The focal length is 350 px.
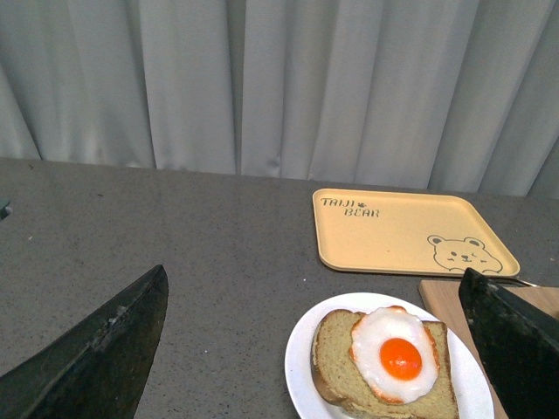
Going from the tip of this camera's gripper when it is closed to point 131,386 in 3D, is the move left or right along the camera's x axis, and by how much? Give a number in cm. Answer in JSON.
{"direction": "left", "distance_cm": 4.4}

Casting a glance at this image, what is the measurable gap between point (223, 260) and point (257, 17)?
1.296 ft

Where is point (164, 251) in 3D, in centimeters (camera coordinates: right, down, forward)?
(-17.4, 5.6, 52.9)

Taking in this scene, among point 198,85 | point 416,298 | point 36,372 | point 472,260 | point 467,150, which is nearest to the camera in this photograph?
point 36,372

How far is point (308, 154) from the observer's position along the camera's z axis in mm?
715

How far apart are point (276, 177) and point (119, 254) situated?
0.358 meters

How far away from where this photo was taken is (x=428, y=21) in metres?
0.568

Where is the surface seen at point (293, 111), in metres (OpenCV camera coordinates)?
(0.028, -0.197, 0.664)

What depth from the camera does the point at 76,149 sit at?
74.8 cm

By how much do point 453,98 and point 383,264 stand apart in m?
0.369

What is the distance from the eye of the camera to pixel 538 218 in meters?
0.676

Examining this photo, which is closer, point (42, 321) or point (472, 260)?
point (42, 321)

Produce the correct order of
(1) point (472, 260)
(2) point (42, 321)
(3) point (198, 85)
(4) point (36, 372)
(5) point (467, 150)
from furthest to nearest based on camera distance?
(5) point (467, 150)
(3) point (198, 85)
(1) point (472, 260)
(2) point (42, 321)
(4) point (36, 372)

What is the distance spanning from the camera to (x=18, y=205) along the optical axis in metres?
0.612

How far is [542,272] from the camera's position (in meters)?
0.538

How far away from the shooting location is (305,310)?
447 mm

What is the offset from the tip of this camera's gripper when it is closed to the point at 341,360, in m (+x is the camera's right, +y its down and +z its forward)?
(0.047, 0.116, 0.219)

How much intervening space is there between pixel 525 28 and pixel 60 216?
2.755 ft

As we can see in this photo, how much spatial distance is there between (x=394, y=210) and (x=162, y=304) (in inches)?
24.56

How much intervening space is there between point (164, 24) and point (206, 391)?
56.5 centimetres

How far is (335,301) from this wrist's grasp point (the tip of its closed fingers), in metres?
0.339

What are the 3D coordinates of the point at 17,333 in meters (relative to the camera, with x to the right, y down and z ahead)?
(-0.299, 0.136, 0.394)

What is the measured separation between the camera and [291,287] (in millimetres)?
480

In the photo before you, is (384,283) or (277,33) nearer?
(384,283)

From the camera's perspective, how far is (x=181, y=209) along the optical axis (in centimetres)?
62.5

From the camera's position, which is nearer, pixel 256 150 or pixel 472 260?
pixel 472 260

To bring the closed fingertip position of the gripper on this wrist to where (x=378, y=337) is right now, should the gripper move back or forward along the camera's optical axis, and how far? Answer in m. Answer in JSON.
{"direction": "forward", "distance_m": 0.237}
